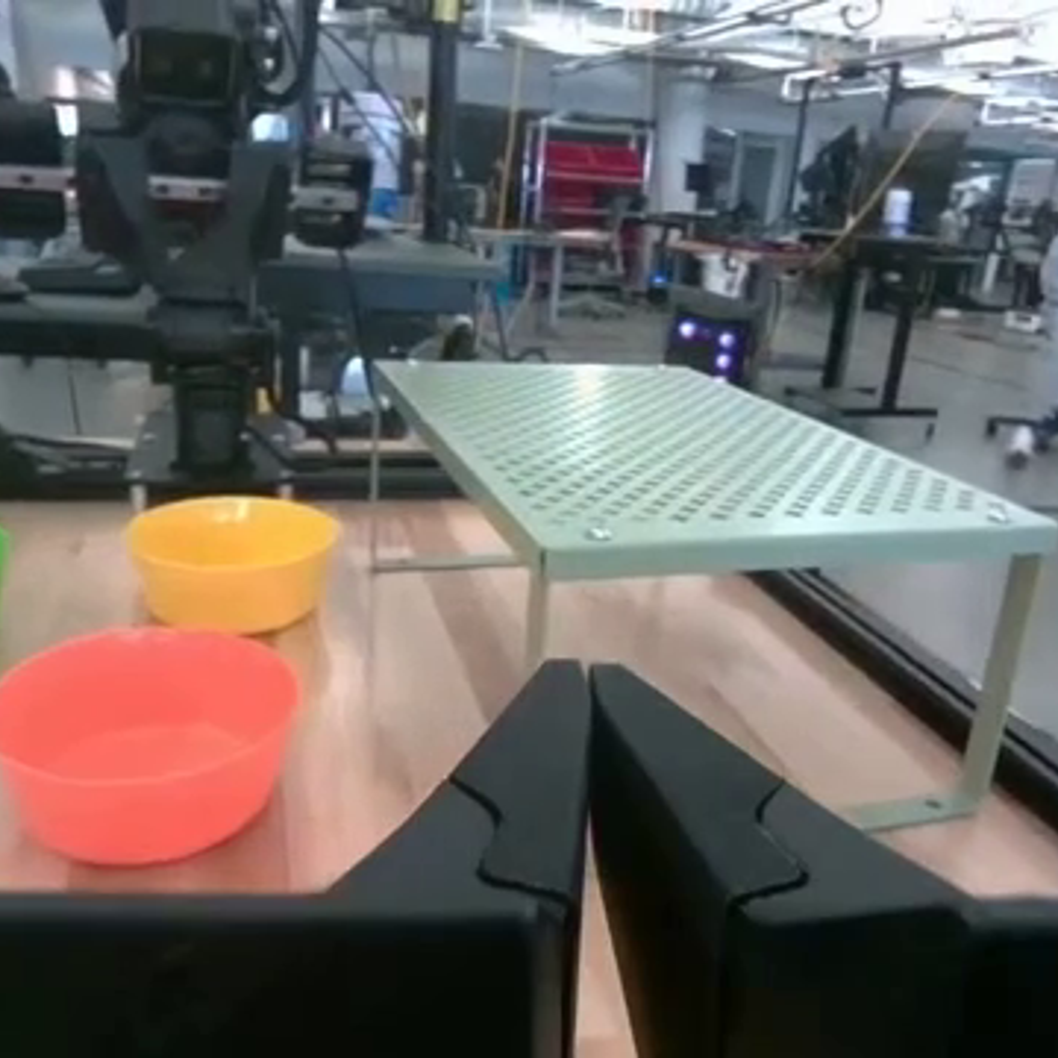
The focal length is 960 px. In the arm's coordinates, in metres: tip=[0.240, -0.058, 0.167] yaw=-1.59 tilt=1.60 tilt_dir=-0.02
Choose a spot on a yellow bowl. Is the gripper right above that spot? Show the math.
Yellow bowl: at (213, 592)
Where the gripper would land: below the picture
Error right in the picture ≈ -0.148 m
Error up in the picture ≈ 0.369 m
Picture right, in the arm's axes = (cos(yaw), sin(yaw)) = (cos(-1.59), sin(-1.59)) = (-0.019, -1.000)
Picture up, in the arm's axes = (-sin(yaw), cos(yaw)) = (1.000, -0.019)
Move = error right * picture right + error up * picture up = -0.148 * (-0.019, -1.000) + 0.369 * (1.000, -0.019) = (0.372, 0.141) m
Target = tip + move = (0.240, -0.058) + (0.372, 0.141) = (0.612, 0.083) m
Length of the move = sqrt(0.372^2 + 0.141^2) = 0.398 m
Lined up (within 0.02 m)? 0.398 >= 0.02, so no
